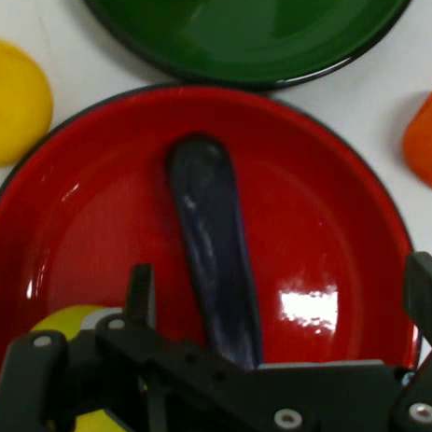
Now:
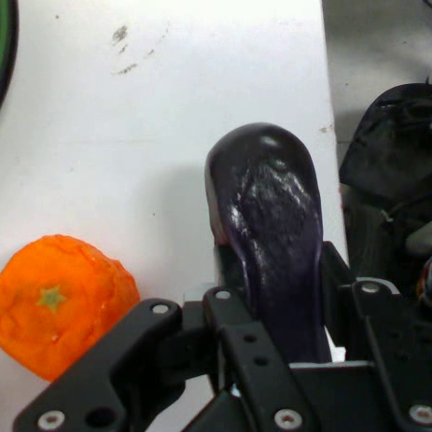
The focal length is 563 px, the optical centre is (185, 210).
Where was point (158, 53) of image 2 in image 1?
out of view
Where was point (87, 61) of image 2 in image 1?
out of view
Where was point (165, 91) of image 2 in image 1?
out of view
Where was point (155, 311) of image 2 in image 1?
out of view
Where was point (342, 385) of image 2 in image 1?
on the gripper
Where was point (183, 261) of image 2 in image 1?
out of view
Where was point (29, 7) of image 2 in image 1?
out of view
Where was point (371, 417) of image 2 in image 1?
on the gripper
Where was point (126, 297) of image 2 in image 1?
out of view
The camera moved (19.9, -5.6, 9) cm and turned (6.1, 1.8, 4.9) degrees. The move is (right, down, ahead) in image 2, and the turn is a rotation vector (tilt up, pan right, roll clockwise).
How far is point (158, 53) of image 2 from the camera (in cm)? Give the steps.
Same point in image 1: out of view, so can't triangulate
Depth by eye ≈ 28.9 cm
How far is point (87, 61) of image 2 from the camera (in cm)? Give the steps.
Same point in image 1: out of view, so can't triangulate
Depth by eye ≈ 28.7 cm
